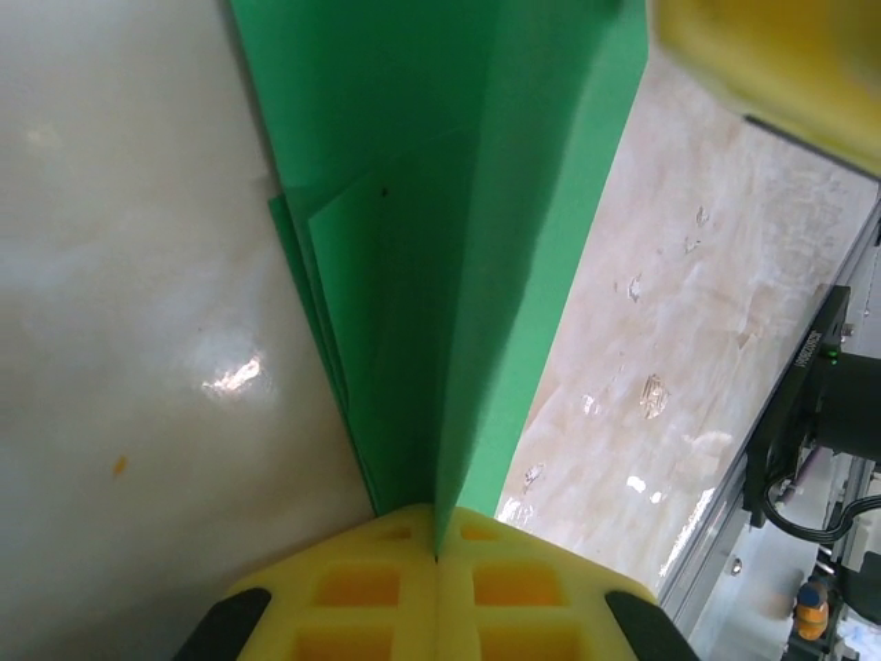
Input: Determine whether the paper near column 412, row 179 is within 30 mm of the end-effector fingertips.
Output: No.
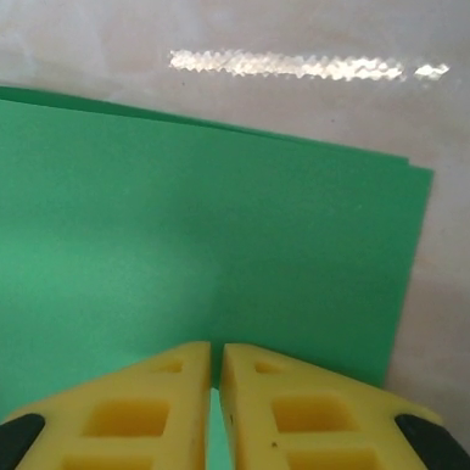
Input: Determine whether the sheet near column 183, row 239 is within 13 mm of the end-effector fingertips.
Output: No.
